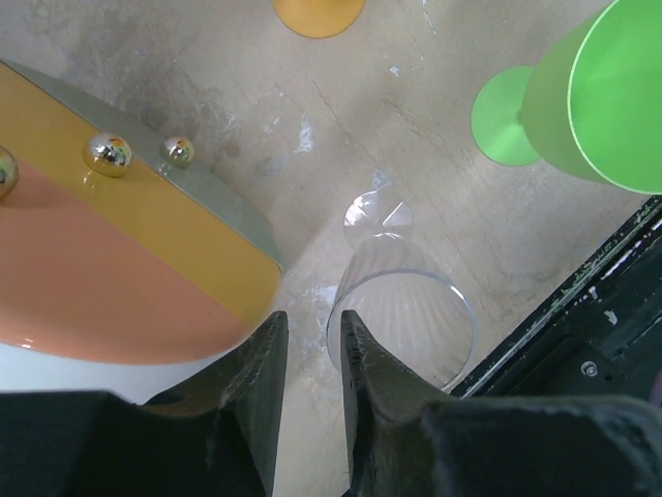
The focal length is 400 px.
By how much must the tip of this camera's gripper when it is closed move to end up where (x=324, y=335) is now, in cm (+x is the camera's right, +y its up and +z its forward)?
(-0.3, -5.3, 22.7)

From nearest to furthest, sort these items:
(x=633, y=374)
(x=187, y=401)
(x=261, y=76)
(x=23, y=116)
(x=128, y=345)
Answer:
(x=187, y=401), (x=128, y=345), (x=23, y=116), (x=261, y=76), (x=633, y=374)

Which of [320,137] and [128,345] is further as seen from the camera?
[320,137]

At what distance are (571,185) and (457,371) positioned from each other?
0.19 meters

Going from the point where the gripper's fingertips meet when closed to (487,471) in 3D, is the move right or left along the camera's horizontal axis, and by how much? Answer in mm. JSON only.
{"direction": "right", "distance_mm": 20}

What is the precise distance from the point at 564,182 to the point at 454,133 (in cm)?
10.0

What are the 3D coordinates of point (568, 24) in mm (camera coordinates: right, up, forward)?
(174, 170, 297)

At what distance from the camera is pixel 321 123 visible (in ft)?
1.07

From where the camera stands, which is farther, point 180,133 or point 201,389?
point 180,133

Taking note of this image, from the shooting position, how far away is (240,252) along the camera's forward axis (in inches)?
9.34

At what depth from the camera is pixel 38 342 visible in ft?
0.38

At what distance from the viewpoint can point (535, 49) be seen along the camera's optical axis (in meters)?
0.30

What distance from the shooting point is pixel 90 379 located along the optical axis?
0.422 ft

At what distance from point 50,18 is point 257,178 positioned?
0.21 metres

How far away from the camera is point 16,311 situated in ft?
0.38

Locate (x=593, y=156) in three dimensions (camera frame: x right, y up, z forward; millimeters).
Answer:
(144, 53, 223)

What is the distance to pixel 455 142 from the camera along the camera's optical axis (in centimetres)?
32.4

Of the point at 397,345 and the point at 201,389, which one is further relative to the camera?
the point at 397,345

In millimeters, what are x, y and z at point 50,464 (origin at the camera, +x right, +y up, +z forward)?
(-23, -17, 32)

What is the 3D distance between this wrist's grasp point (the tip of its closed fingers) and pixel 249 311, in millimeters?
59

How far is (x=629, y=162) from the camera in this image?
0.650 ft

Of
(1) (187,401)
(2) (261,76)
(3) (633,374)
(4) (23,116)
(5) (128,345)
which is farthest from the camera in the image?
(3) (633,374)

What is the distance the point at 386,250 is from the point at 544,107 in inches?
7.37

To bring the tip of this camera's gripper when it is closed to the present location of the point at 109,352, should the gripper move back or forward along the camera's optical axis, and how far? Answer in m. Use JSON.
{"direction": "back", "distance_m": 0.020}

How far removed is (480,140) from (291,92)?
15.7cm

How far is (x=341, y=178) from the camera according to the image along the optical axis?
337 mm

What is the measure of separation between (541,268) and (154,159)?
317 mm
